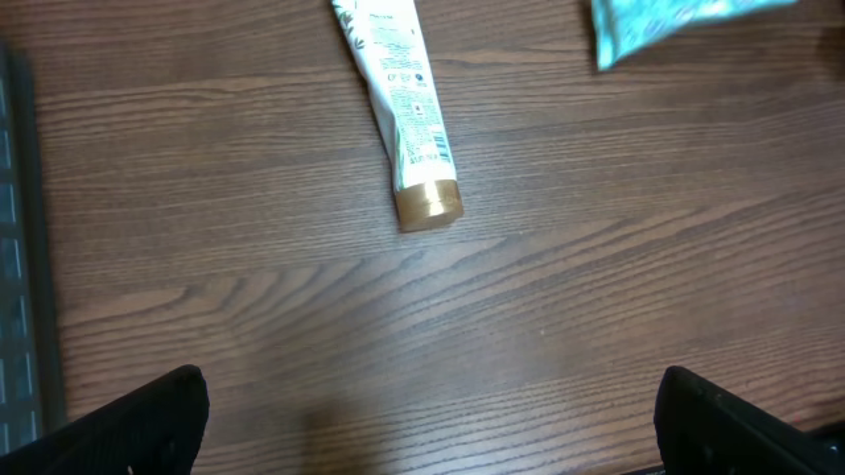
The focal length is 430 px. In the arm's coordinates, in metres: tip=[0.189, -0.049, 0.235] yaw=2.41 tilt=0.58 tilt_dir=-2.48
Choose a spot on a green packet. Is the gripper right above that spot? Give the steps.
Green packet: pixel (635, 21)
Going straight down, the gripper lands at: (385, 317)
Error right in the picture ≈ 0.196 m
Error up in the picture ≈ 0.239 m
Picture right, in the arm's axes = (cos(yaw), sin(yaw)) = (cos(2.41), sin(2.41)) = (-0.744, 0.668)
Picture up, in the arm's axes = (-sin(yaw), cos(yaw)) = (-0.668, -0.744)
Move = error right * picture right + error up * picture up = 0.196 * (-0.744, 0.668) + 0.239 * (-0.668, -0.744) = (-0.305, -0.047) m
Goal = tip + move = (0.189, -0.049) + (-0.305, -0.047) = (-0.116, -0.096) m
Distance to move = sqrt((-0.305)^2 + (-0.047)^2) = 0.309 m
Lined up (within 0.02 m)? 0.309 >= 0.02, so no
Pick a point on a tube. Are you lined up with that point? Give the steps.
Tube: pixel (379, 21)
Going straight down, the gripper lands at: (385, 317)
Error right in the picture ≈ -0.010 m
Error up in the picture ≈ 0.227 m
Picture right, in the arm's axes = (cos(yaw), sin(yaw)) = (cos(2.41), sin(2.41)) = (-0.744, 0.668)
Picture up, in the arm's axes = (-sin(yaw), cos(yaw)) = (-0.668, -0.744)
Move = error right * picture right + error up * picture up = -0.010 * (-0.744, 0.668) + 0.227 * (-0.668, -0.744) = (-0.144, -0.176) m
Goal = tip + move = (0.189, -0.049) + (-0.144, -0.176) = (0.045, -0.225) m
Distance to move = sqrt((-0.144)^2 + (-0.176)^2) = 0.227 m
Lined up (within 0.02 m)? 0.227 >= 0.02, so no
